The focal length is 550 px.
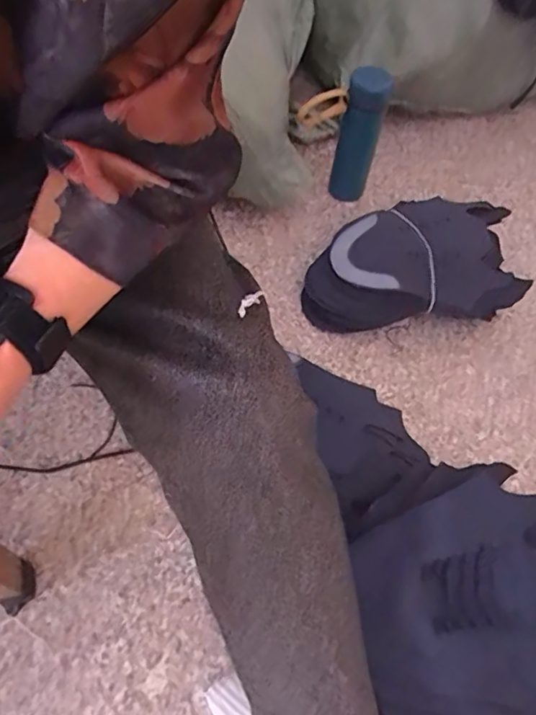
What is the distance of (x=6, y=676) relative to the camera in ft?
1.777

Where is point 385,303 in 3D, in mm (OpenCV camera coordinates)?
(159, -73, 742)

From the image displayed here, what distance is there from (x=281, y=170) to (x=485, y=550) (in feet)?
1.972

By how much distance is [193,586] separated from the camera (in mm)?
599

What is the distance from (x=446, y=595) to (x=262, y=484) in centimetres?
28.2

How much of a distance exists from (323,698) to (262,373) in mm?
247

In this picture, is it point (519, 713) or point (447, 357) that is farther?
point (447, 357)

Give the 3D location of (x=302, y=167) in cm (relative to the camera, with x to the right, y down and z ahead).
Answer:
(5.3, -29.4, 84.7)

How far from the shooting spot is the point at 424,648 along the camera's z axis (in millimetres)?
508

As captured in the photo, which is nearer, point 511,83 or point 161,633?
point 161,633

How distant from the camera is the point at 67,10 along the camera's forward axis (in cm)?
19.7

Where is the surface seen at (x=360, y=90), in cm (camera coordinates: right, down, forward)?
(13.1, -37.8, 77.4)

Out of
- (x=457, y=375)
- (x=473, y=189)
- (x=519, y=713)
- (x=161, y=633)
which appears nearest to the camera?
(x=519, y=713)

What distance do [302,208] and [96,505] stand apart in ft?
1.862

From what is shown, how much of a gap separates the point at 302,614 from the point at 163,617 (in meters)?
0.255

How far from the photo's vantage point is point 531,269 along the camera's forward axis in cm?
84.6

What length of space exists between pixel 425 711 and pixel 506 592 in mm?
133

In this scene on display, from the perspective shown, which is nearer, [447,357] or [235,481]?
[235,481]

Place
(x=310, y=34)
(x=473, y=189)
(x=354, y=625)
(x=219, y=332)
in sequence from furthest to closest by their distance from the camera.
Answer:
(x=310, y=34) > (x=473, y=189) > (x=354, y=625) > (x=219, y=332)

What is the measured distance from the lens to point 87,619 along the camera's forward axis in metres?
0.573

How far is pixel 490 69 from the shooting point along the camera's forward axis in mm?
941

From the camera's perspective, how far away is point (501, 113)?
1.049 meters

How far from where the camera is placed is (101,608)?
580 mm
